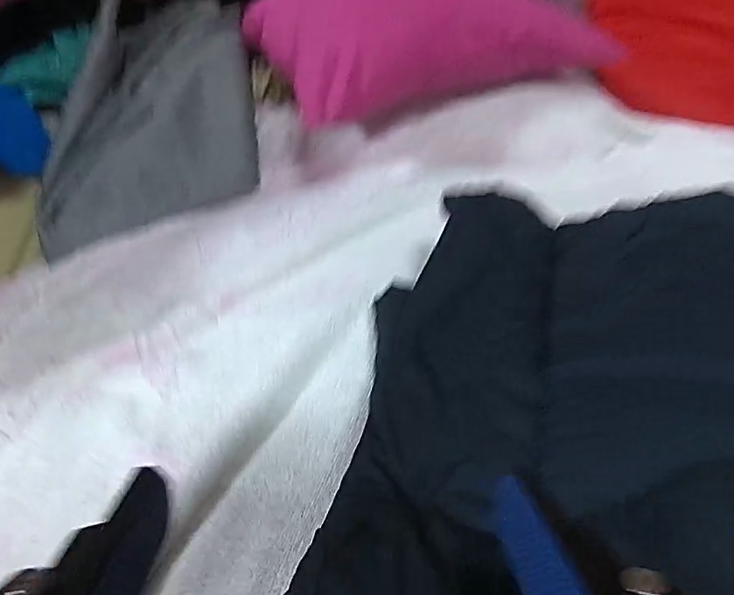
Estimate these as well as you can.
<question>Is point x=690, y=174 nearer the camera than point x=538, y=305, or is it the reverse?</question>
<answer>point x=538, y=305</answer>
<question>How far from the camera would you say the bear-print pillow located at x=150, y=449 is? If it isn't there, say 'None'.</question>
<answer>None</answer>
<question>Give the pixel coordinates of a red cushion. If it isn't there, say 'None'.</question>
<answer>x=695, y=41</answer>
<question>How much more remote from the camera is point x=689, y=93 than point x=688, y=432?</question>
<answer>~49.6 cm</answer>
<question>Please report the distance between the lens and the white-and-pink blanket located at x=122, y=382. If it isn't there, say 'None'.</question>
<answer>~31.8 cm</answer>
